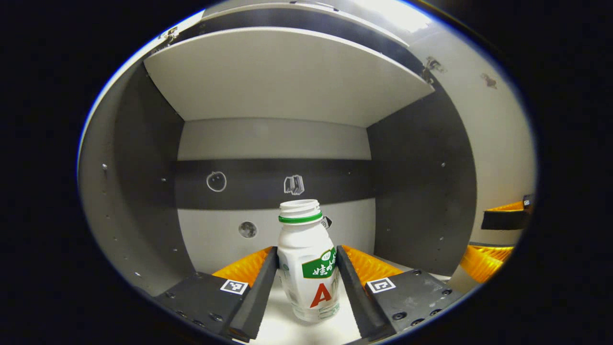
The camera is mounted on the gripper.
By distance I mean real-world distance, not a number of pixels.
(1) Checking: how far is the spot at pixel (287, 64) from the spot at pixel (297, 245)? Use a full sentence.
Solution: Between the spot at pixel (287, 64) and the spot at pixel (297, 245), the distance is 25.0 centimetres.
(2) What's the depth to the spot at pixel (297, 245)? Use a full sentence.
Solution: The distance from the camera to the spot at pixel (297, 245) is 10.5 centimetres.
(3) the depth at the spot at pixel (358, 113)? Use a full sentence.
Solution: The estimated depth of the spot at pixel (358, 113) from the camera is 32.8 centimetres.
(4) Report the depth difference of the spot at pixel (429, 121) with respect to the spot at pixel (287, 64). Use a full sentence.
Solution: The depth of the spot at pixel (429, 121) exceeds that of the spot at pixel (287, 64) by 4.8 centimetres.
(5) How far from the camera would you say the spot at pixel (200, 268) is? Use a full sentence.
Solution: The camera is separated from the spot at pixel (200, 268) by 23.7 centimetres.
